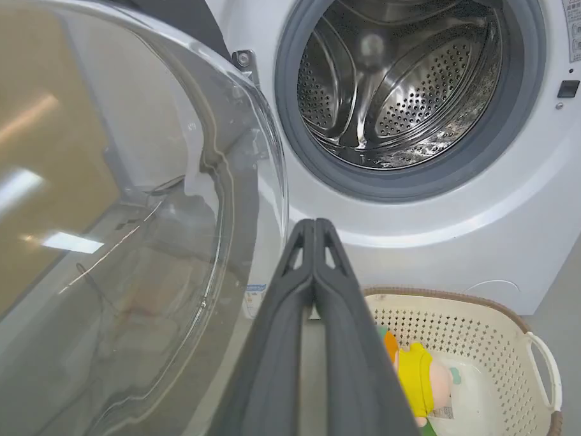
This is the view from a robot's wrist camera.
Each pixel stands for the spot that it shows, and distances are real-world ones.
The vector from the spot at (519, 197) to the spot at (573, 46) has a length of 20.8 centimeters.
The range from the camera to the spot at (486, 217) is 46.3 centimeters.
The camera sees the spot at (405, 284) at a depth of 56.1 centimeters.
